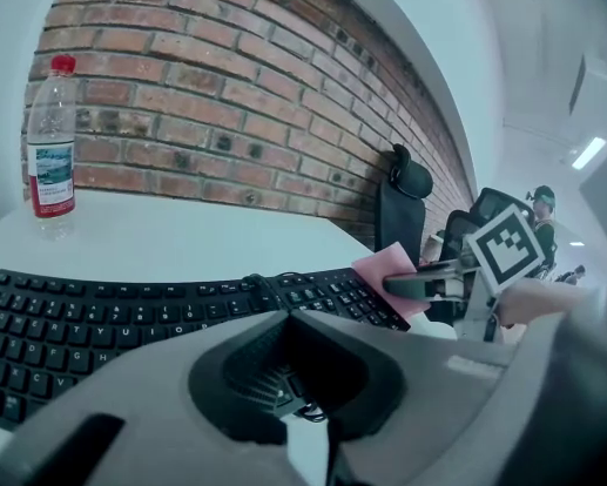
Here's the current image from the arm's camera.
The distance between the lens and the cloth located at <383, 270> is 10.0 inches.
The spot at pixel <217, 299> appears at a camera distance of 5.7 inches.
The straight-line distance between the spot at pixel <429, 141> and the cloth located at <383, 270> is 38.3 inches.
